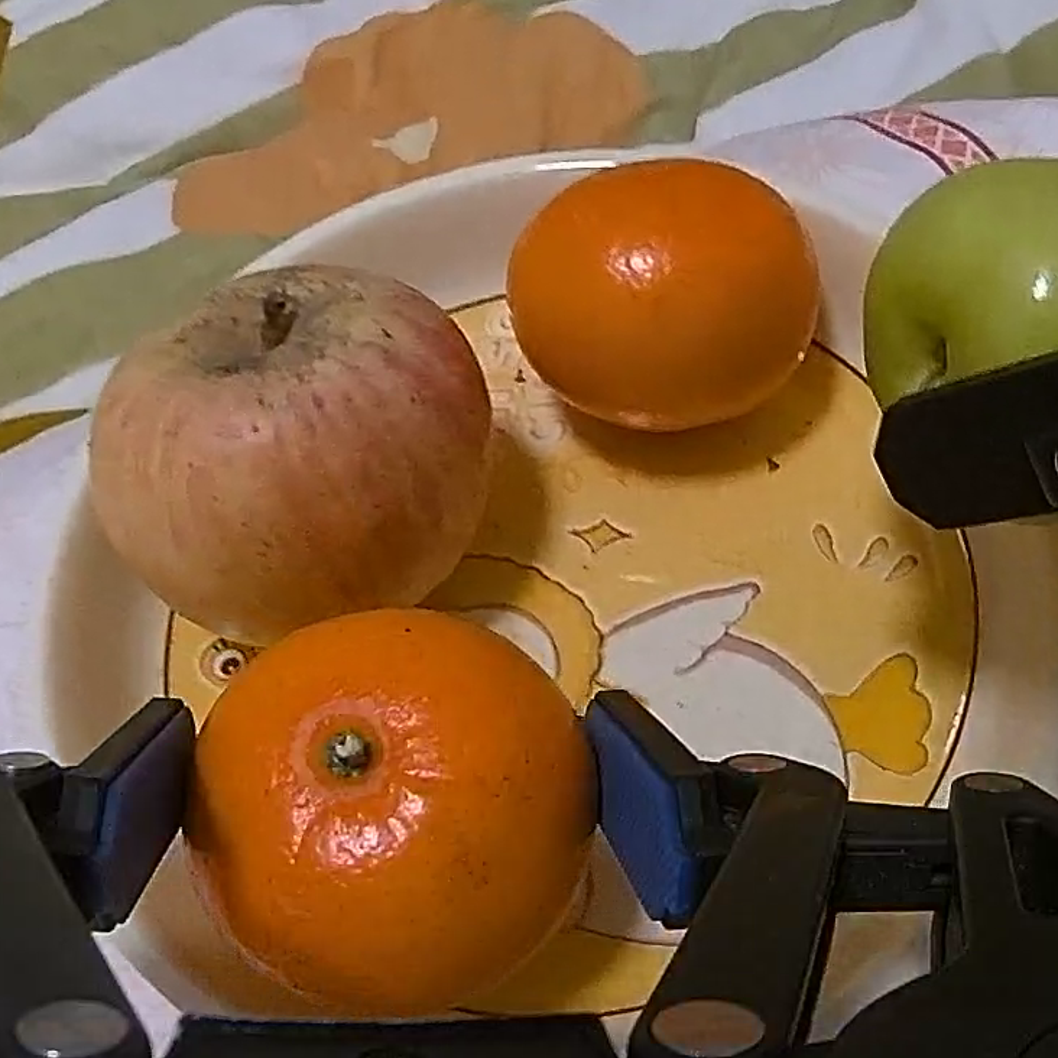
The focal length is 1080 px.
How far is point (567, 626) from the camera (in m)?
0.20
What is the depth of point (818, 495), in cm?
20.1
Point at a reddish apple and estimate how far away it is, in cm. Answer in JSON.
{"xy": [292, 454], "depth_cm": 16.5}
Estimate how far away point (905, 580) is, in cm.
18.5
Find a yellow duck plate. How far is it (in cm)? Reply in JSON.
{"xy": [1044, 656], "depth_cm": 15.1}
